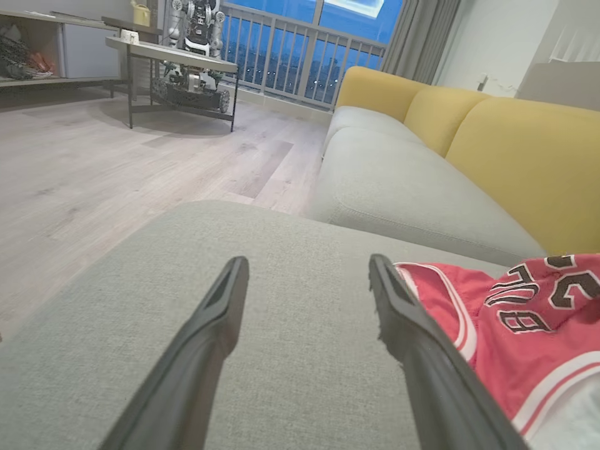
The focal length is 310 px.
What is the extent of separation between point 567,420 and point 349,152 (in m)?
0.895

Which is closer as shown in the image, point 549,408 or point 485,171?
point 549,408

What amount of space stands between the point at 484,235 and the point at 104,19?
2.744 m

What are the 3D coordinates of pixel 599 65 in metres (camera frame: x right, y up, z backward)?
(1.124, 0.600, -1.057)

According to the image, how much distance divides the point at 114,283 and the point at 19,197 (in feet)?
3.227

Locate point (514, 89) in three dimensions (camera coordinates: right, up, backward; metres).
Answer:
(1.119, 0.707, -1.529)

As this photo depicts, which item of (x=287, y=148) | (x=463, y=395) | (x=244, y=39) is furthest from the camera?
(x=244, y=39)

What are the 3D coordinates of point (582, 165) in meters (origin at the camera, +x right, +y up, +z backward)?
(0.675, 0.142, -0.694)

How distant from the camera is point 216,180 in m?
1.384

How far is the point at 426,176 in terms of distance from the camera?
89.6 centimetres

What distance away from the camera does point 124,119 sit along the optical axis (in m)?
1.828

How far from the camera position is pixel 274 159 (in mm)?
1819

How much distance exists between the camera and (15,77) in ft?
5.026

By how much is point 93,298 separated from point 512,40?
7.366 feet

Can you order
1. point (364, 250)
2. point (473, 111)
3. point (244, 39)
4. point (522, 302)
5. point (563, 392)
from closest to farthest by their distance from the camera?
point (563, 392), point (522, 302), point (364, 250), point (473, 111), point (244, 39)

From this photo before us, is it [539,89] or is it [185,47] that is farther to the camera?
[185,47]

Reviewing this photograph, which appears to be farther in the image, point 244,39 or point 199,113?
point 244,39

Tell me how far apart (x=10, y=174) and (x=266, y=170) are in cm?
103.0

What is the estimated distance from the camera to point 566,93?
1.193 meters

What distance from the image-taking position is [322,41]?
3.055 metres

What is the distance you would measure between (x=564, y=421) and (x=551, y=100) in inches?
61.68

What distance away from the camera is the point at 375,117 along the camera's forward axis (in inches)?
78.69

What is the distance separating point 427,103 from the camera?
6.355ft
